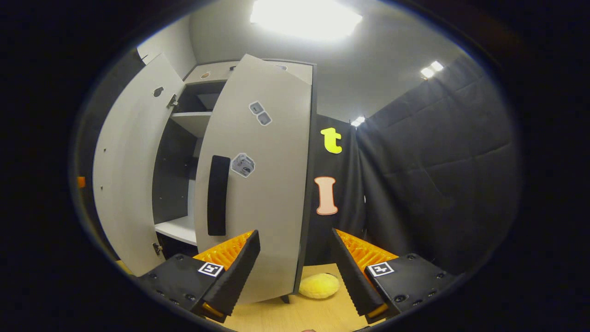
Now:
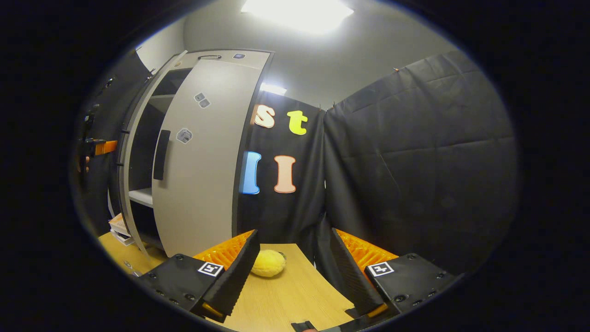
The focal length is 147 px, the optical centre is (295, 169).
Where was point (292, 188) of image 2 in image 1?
[334, 209]
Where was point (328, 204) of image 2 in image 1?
[370, 223]
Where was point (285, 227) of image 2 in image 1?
[328, 249]
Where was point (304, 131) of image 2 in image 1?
[340, 149]
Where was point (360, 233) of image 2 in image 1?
[403, 249]
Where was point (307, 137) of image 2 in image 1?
[343, 155]
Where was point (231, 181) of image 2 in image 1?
[300, 216]
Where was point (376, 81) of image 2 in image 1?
[407, 92]
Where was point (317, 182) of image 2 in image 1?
[358, 202]
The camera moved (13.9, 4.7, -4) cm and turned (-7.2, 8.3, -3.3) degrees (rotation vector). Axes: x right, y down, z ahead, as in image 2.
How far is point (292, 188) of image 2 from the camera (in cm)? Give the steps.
Same point in image 1: (334, 209)
Lens distortion: too large to triangulate
Estimated depth ≈ 107.6 cm
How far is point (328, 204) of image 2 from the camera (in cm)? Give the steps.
Same point in image 1: (370, 223)
Lens distortion: too large to triangulate
Estimated depth ≈ 107.6 cm
